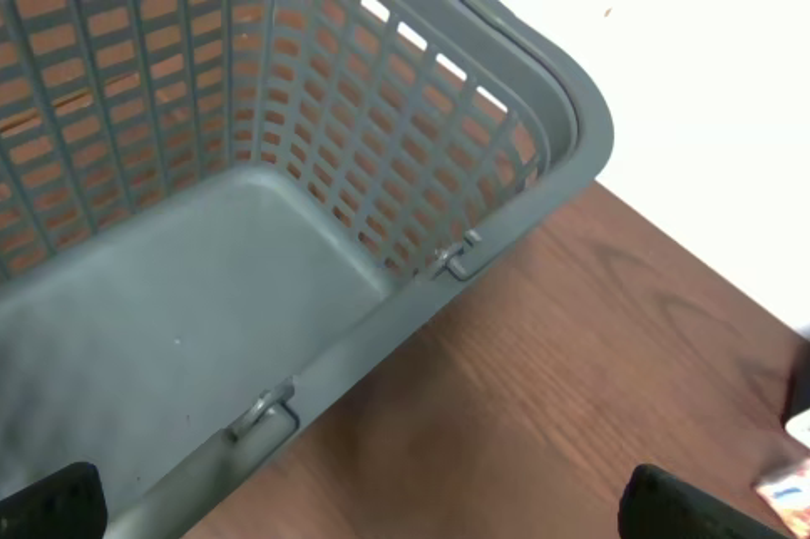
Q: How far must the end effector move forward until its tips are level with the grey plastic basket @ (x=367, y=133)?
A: Around 36.9 centimeters to go.
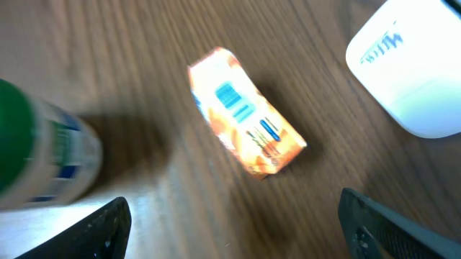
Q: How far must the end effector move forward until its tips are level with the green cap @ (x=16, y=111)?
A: Around 2.7 centimeters to go.
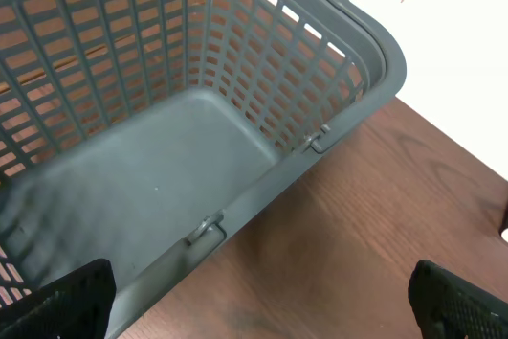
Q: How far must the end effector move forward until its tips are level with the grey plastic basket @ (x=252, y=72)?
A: Around 38.6 centimeters to go.
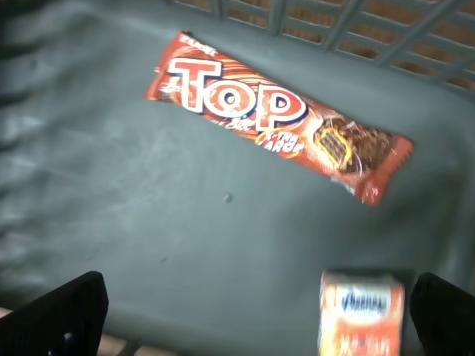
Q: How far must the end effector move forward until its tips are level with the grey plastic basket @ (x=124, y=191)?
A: Around 13.3 centimeters to go.
